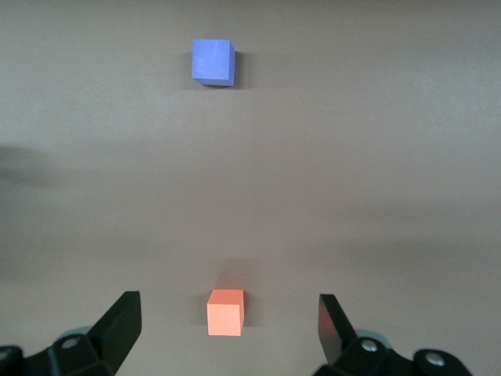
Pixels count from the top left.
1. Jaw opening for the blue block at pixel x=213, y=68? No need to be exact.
Approximately 7cm.
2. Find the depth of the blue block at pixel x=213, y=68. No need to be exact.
It's roughly 48cm from the lens.
